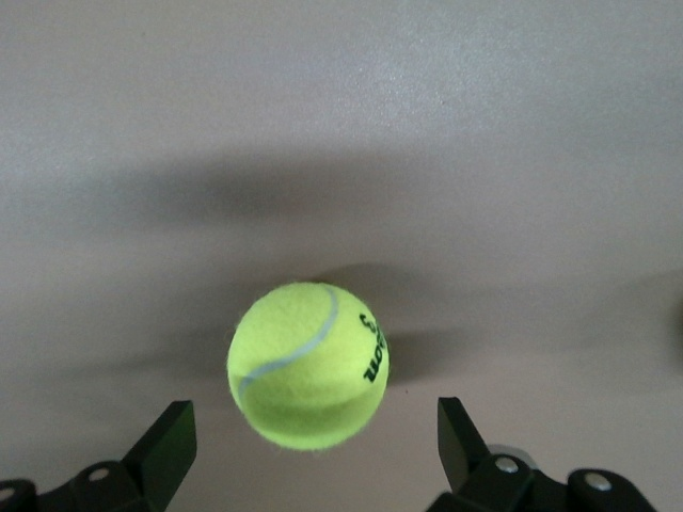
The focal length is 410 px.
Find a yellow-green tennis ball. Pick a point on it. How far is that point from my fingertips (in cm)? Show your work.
Where the fingertips would meet: pixel (316, 408), depth ≈ 16.4 cm
Yellow-green tennis ball: pixel (306, 354), depth ≈ 14.2 cm
Ahead = object depth − fingertip depth = 14.2 − 16.4 = -2.2 cm
Right of the fingertips ≈ -0.2 cm
Down from the fingertips ≈ -2.6 cm
Total distance = √(ahead² + right² + down²) = √((-2.2)² + (-0.2)² + (-2.6)²) = 3.4 cm
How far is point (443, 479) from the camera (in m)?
0.223
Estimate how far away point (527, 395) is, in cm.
20.8
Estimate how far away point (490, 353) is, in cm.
20.2
